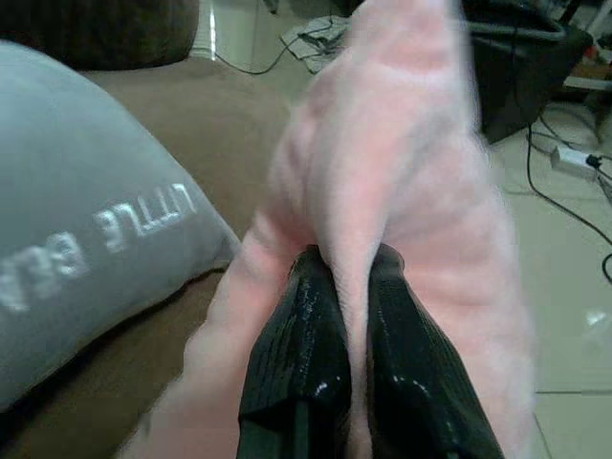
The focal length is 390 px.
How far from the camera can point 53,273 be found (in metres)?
0.18

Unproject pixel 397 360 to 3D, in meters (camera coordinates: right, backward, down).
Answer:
(0.013, -0.059, 0.020)

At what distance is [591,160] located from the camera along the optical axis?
1.24 meters

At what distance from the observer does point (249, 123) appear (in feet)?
1.58

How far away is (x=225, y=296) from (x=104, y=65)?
54.5 centimetres

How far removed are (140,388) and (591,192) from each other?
4.527 feet

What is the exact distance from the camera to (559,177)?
122.8cm

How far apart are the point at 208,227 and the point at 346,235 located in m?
0.22

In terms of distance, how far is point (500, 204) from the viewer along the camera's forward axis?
0.12 meters

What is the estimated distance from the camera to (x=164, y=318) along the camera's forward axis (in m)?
0.29

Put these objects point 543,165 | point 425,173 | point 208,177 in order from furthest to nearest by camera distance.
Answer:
point 543,165
point 208,177
point 425,173

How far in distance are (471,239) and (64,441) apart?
25.7 centimetres

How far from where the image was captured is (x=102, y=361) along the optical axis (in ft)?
0.85

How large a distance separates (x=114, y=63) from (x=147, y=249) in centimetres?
43.4

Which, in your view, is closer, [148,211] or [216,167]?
[148,211]

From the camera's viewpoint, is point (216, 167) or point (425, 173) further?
point (216, 167)

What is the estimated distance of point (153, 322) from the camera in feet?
0.93

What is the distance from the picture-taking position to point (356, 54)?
0.349 ft

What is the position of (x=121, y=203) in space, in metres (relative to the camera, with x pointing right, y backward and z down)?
(-0.105, -0.219, -0.015)

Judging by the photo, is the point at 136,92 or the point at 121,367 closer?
the point at 121,367

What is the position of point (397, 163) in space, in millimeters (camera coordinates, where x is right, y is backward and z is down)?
(20, -90, -15)

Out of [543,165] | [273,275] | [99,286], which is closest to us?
[273,275]

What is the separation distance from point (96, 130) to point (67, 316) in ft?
0.34
